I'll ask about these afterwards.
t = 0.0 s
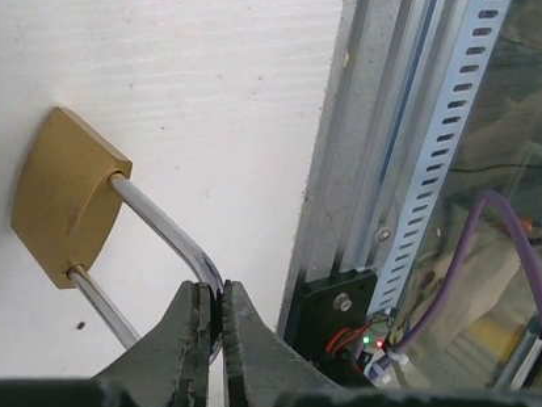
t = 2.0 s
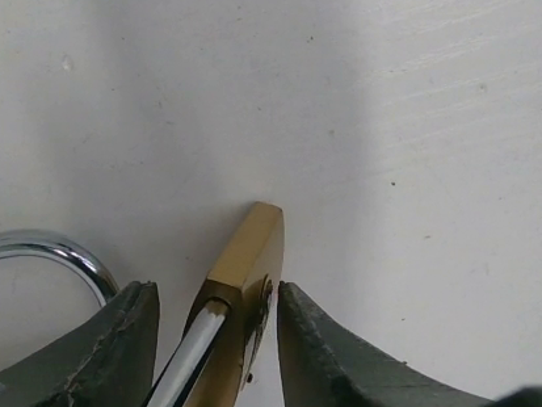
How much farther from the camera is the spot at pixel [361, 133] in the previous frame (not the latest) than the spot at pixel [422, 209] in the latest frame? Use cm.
14.8
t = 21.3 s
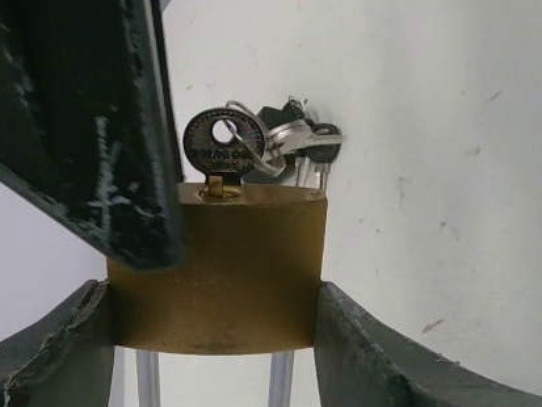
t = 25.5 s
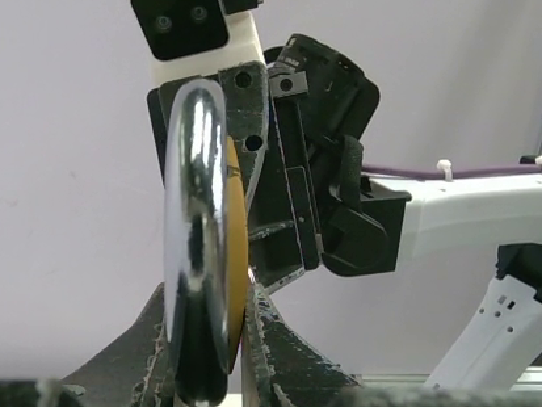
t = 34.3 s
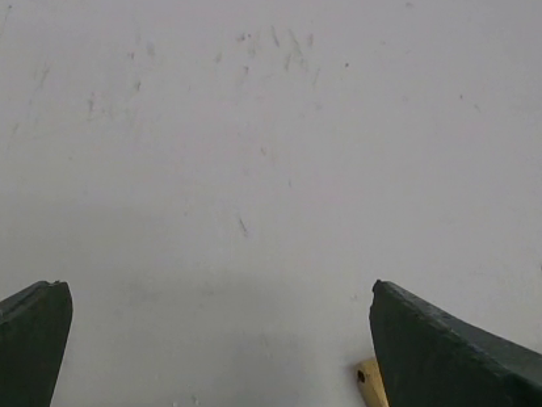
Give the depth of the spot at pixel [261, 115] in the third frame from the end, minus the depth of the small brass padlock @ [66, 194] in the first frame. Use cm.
24.1
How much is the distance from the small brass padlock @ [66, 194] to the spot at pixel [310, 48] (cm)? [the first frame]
13.9
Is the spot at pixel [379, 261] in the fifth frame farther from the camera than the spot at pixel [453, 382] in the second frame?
yes
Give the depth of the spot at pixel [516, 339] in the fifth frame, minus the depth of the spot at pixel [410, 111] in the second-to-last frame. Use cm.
-48.8
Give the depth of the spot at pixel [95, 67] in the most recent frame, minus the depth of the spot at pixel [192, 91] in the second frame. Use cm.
12.0
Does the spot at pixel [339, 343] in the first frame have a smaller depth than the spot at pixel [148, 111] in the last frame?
no
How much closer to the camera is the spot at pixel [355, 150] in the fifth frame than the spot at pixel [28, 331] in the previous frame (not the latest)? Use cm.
49.4
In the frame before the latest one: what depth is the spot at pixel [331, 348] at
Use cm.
83.7
